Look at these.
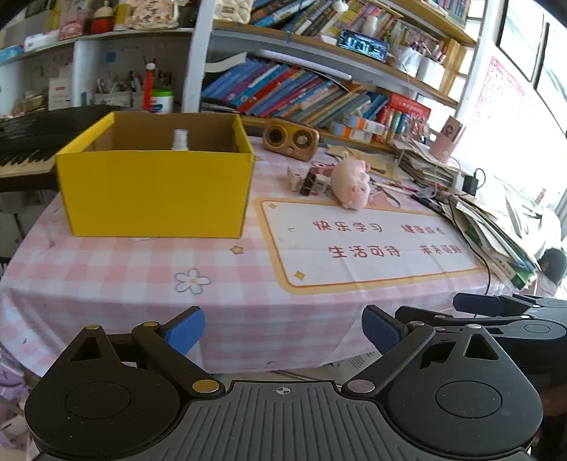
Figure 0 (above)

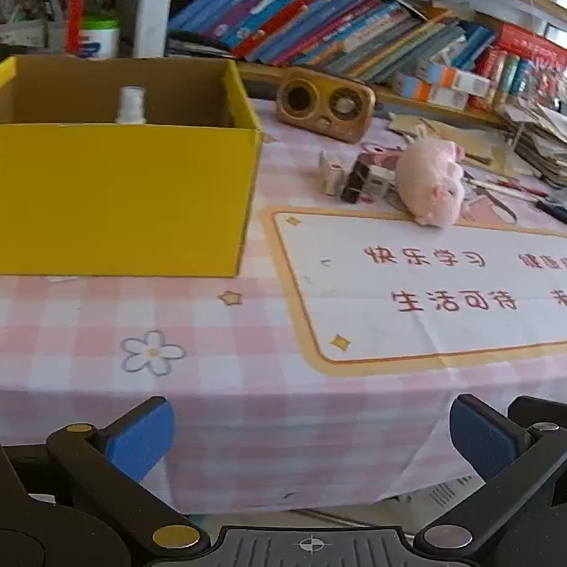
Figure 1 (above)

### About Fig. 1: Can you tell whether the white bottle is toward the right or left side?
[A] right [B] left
[B] left

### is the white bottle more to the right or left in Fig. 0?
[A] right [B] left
[B] left

